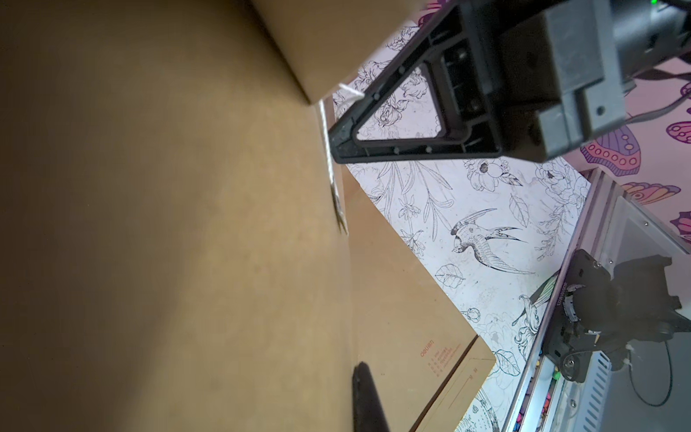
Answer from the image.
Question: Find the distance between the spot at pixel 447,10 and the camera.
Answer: about 11.6 cm

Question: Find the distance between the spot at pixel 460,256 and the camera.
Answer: about 45.5 cm

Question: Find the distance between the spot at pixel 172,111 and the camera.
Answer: about 4.6 cm

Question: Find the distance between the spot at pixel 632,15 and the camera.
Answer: about 11.2 cm

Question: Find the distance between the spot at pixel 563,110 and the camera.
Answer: about 10.3 cm

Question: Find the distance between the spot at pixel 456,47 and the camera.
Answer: about 12.4 cm

